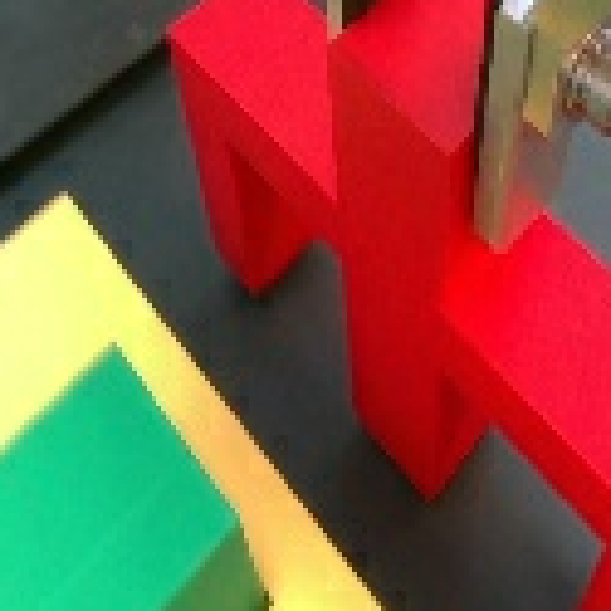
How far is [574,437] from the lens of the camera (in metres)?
0.13

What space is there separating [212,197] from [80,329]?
57 mm

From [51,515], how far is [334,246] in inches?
2.92

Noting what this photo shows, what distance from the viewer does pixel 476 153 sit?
12.7 centimetres

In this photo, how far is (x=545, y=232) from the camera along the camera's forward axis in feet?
0.50

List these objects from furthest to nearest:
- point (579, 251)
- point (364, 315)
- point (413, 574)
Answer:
point (413, 574) > point (364, 315) > point (579, 251)

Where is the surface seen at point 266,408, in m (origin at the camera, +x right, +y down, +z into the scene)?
(-0.011, 0.022, 0.228)

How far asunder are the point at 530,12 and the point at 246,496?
3.53 inches

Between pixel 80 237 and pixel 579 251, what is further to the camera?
pixel 80 237

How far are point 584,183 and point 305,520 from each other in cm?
15.2

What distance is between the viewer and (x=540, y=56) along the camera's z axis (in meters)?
0.10

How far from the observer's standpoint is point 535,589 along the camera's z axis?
19.3 cm

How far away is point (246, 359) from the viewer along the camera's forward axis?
236 millimetres

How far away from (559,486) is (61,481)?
0.292 ft

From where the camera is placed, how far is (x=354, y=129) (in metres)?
0.14

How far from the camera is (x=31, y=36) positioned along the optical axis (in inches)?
10.90

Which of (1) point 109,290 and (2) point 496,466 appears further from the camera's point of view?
(2) point 496,466

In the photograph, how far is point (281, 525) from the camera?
0.498ft

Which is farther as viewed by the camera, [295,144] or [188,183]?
[188,183]

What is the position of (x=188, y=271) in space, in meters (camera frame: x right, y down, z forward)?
(-0.037, -0.008, 0.255)

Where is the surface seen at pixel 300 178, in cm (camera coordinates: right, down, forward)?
(-0.1, -2.1, 17.1)

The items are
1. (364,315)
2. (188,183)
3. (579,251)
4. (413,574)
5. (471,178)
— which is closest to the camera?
(471,178)

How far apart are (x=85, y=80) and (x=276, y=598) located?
18.8 cm
